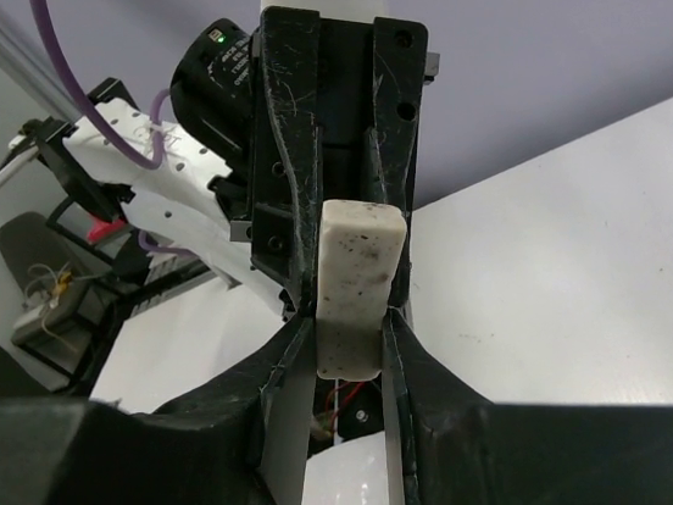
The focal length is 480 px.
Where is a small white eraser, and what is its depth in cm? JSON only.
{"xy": [361, 233], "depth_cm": 11.6}
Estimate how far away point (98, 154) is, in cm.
40.3
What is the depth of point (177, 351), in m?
0.790
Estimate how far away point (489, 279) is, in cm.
56.9
